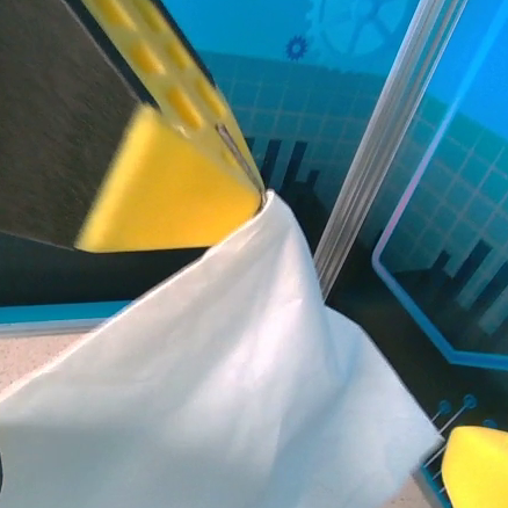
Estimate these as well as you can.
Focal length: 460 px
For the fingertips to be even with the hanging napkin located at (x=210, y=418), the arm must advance 2.5 cm.
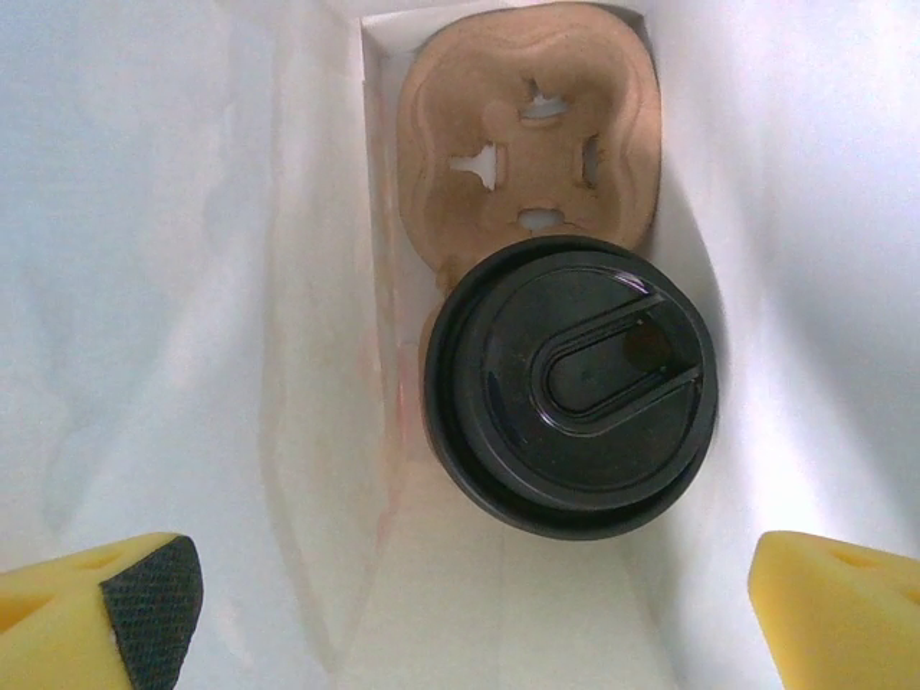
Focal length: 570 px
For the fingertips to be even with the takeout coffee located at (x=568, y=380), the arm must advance 6.7 cm.
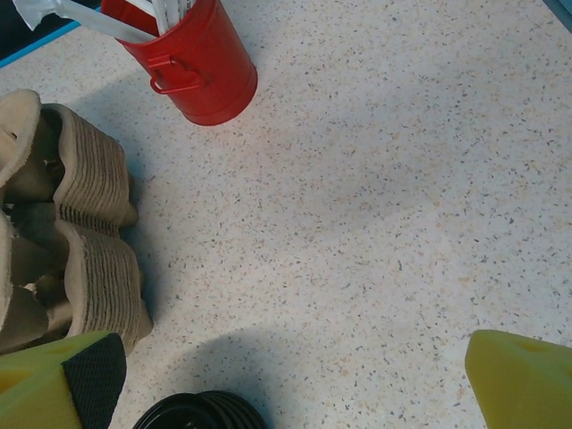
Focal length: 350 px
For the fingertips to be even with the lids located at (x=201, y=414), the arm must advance 6.8 cm.
